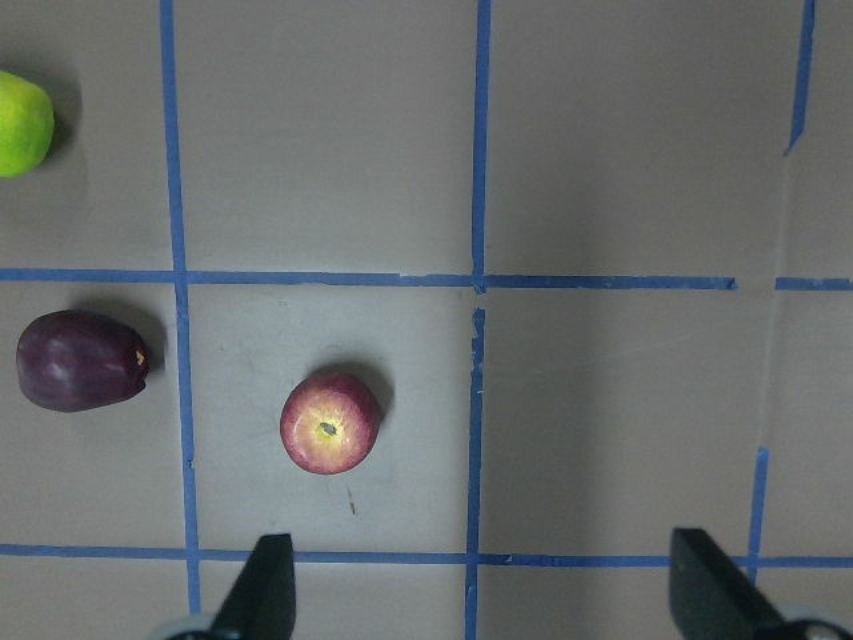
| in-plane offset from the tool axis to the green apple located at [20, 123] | left: 30 centimeters, then up: 16 centimeters |
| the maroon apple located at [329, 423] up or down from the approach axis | down |
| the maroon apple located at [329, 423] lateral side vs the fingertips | left |
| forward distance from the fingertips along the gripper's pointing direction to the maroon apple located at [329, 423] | 29 centimeters |
